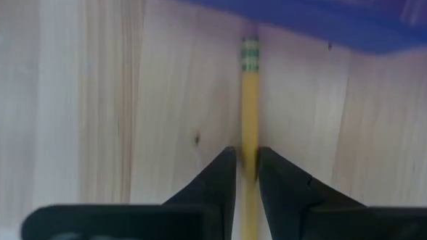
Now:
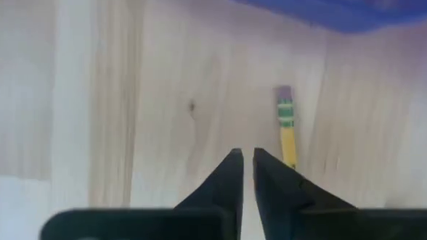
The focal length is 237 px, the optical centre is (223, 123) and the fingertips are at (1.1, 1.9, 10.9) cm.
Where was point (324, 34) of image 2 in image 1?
[345, 57]
